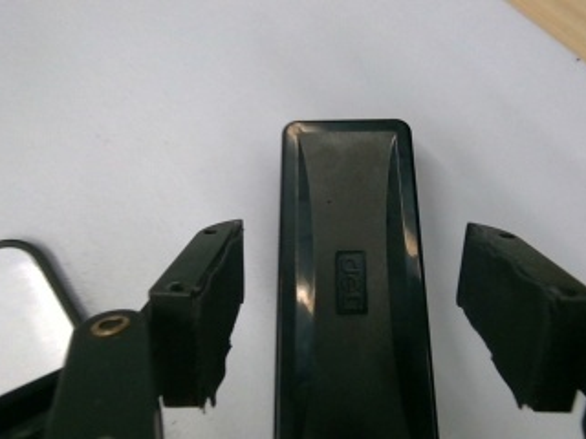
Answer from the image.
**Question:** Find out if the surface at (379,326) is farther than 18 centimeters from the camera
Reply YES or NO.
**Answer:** NO

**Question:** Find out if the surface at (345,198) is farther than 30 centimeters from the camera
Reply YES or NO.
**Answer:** NO

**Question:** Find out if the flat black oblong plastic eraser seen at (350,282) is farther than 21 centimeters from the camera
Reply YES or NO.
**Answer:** NO

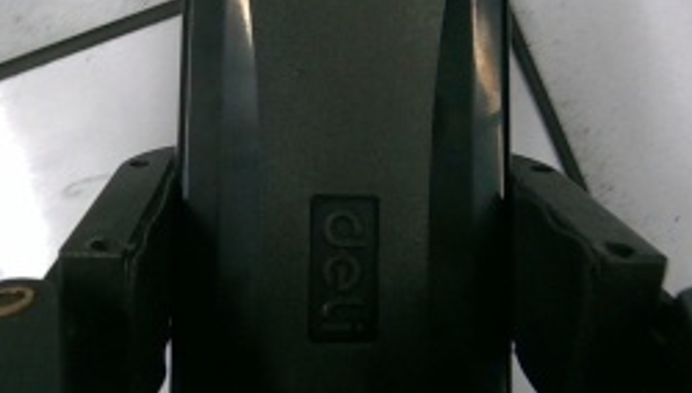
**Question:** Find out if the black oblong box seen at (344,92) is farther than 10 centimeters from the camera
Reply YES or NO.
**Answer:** NO

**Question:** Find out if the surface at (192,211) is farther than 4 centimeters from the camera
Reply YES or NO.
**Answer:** YES

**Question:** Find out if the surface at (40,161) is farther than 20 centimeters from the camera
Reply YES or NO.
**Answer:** NO

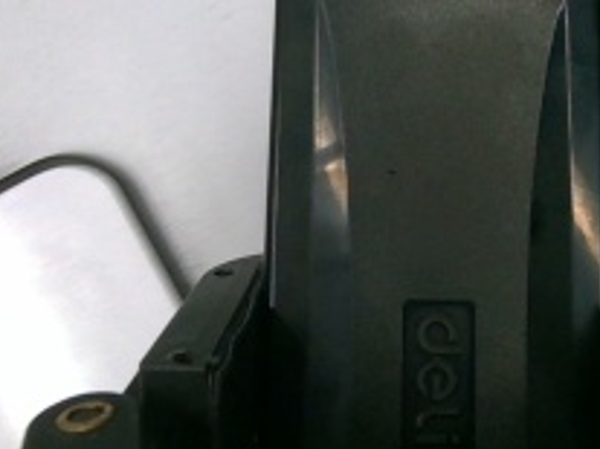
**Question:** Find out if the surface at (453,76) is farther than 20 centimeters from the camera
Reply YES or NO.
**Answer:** NO

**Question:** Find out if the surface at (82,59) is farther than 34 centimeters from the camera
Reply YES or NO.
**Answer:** NO

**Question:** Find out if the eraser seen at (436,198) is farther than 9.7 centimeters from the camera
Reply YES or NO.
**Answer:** NO

